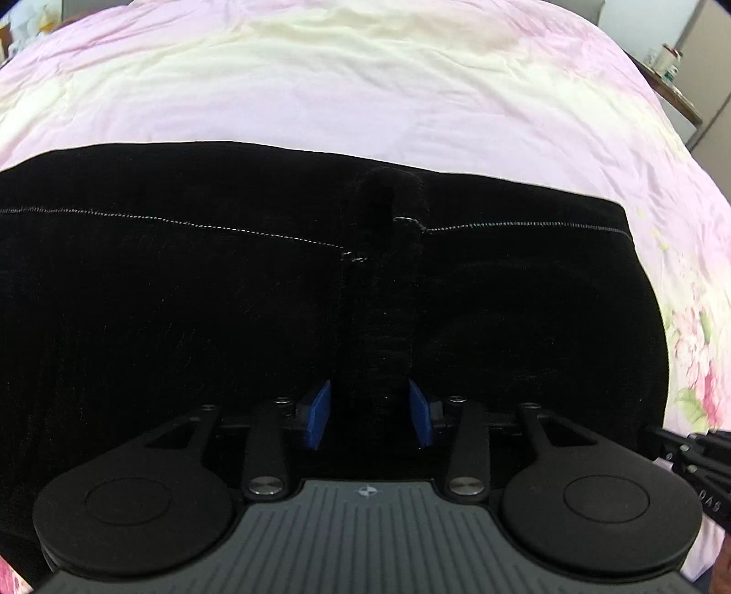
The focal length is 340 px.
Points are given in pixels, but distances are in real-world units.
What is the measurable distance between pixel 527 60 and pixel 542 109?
157mm

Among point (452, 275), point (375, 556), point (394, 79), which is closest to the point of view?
point (375, 556)

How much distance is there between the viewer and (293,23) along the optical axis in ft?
1.042

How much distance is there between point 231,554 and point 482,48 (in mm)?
567

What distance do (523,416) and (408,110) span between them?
29.8cm

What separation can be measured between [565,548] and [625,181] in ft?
1.525

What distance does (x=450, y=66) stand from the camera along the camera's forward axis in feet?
1.112

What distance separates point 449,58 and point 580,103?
22.7cm

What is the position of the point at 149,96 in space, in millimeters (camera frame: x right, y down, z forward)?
(-226, -213, 244)

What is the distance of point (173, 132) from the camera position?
0.229 m

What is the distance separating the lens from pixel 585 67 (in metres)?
0.449

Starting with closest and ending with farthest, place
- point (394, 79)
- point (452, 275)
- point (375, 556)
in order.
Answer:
point (375, 556)
point (452, 275)
point (394, 79)

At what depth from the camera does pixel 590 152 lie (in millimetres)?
334

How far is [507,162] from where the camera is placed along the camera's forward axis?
28.6 cm

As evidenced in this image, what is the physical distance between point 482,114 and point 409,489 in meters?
0.366

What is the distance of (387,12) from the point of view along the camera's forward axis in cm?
33.1

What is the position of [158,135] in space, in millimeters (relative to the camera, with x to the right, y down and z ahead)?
(-183, -147, 226)

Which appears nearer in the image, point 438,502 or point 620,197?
point 438,502

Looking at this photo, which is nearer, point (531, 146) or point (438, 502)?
point (438, 502)

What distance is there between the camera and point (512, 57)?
1.292 ft

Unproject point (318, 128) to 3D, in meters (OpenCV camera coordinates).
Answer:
(-0.044, -0.147, 0.256)

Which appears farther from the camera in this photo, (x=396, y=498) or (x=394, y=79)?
(x=394, y=79)

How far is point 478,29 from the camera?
1.210ft
